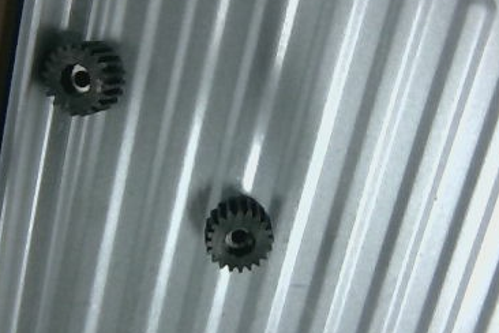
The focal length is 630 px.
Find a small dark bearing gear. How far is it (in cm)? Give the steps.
Pixel: (237, 224)
Edge pixels: (213, 260), (263, 210)
Size in pixels = √((263 - 213)² + (260 - 210)²) = 71 px
Physical size ≈ 2.2 cm
Depth = focal length × physical size / size in pixels = 630 × 2.2 / 71 = 19.5 cm
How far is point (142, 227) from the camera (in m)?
0.208
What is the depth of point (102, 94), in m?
0.181
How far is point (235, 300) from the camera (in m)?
0.215
